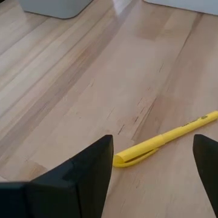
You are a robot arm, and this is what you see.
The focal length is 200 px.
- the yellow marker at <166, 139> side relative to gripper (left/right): Right
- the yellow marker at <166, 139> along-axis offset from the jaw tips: 9.4 centimeters
